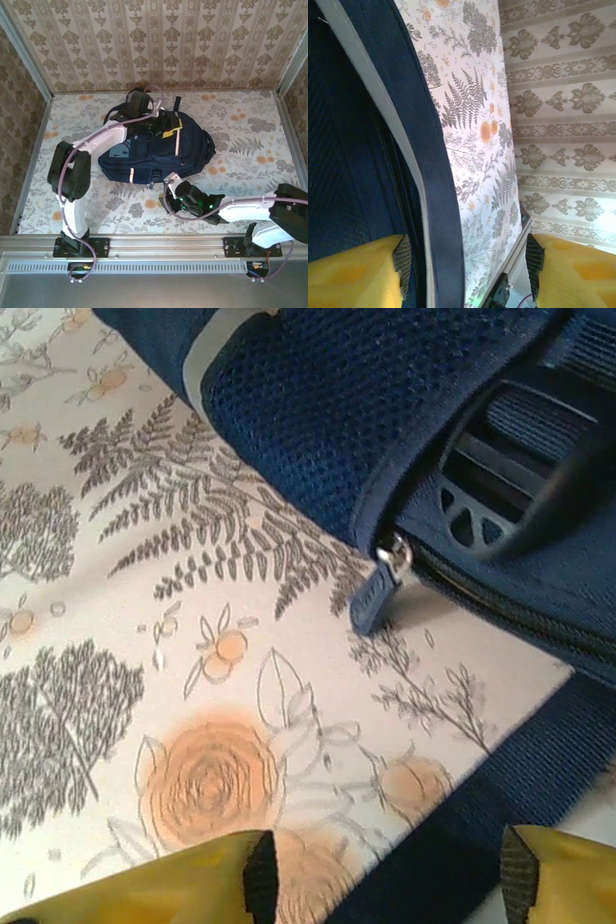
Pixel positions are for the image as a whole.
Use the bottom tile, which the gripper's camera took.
Along the approach direction, how far is the black buckle at x=519, y=470 past the fingertips?
(A) 4.6 cm
(B) 7.4 cm
(A)
Tell me the distance from the viewpoint to the dark strap at x=491, y=828.
(A) 13.4 cm
(B) 22.0 cm
(A)
What left-right and up-down translation of the end effector aligns it with the black buckle at x=519, y=470, leaving depth alone?
(A) left: 2.7 cm; up: 5.7 cm
(B) left: 2.7 cm; down: 5.7 cm
(C) right: 2.7 cm; up: 5.7 cm
(D) right: 2.7 cm; down: 5.7 cm
(C)
The dark strap at x=491, y=828 — left of the gripper or not?
(A) No
(B) Yes
(A)
